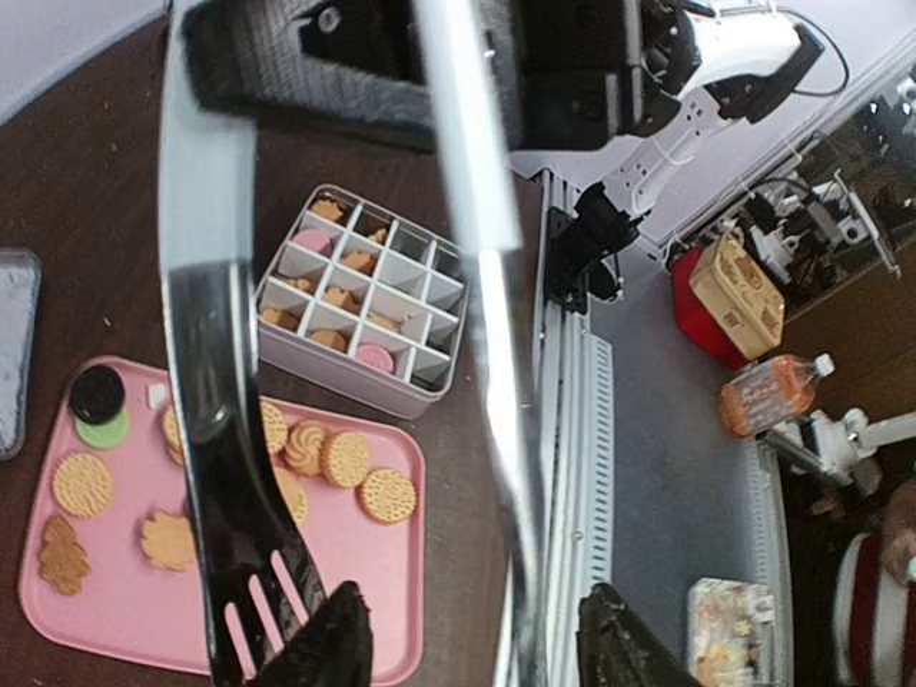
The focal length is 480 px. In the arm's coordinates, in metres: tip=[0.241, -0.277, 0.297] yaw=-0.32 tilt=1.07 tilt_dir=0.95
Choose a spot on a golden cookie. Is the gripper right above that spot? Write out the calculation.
Golden cookie: at (83, 485)
Going straight down, the gripper lands at: (289, 612)
Offset right in the picture ≈ -0.168 m
Offset up in the picture ≈ 0.056 m
Picture right, in the arm's axes = (cos(yaw), sin(yaw)) = (cos(-0.32), sin(-0.32)) = (0.949, -0.315)
Picture up, in the arm's axes = (-sin(yaw), cos(yaw)) = (0.315, 0.949)
Move = offset right × picture right + offset up × picture up = -0.168 × (0.949, -0.315) + 0.056 × (0.315, 0.949) = (-0.142, 0.106) m
New position = tip + move = (0.241, -0.277) + (-0.142, 0.106) = (0.099, -0.171) m
Length of the move = √((-0.142)² + 0.106²) = 0.177 m
Lined up (within 0.02 m)? 0.177 ≥ 0.02, so no
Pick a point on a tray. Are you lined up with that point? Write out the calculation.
Tray: at (415, 285)
Going straight down, the gripper lands at: (289, 612)
Offset right in the picture ≈ 0.068 m
Offset up in the picture ≈ 0.309 m
Picture right, in the arm's axes = (cos(yaw), sin(yaw)) = (cos(-0.32), sin(-0.32)) = (0.949, -0.315)
Picture up, in the arm's axes = (-sin(yaw), cos(yaw)) = (0.315, 0.949)
Move = offset right × picture right + offset up × picture up = 0.068 × (0.949, -0.315) + 0.309 × (0.315, 0.949) = (0.162, 0.272) m
New position = tip + move = (0.241, -0.277) + (0.162, 0.272) = (0.403, -0.005) m
Length of the move = √(0.162² + 0.272²) = 0.317 m
Lined up (within 0.02 m)? 0.317 ≥ 0.02, so no
